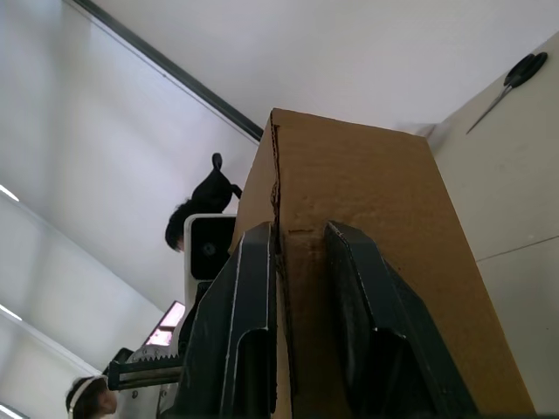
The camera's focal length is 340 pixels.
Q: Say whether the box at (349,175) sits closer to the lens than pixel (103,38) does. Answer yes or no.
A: Yes
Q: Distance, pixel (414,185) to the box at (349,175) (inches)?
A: 1.1 in
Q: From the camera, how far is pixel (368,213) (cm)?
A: 11.1 cm
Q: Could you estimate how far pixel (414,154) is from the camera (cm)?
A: 13.6 cm
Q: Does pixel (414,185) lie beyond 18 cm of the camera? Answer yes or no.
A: No
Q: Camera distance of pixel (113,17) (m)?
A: 1.082 m
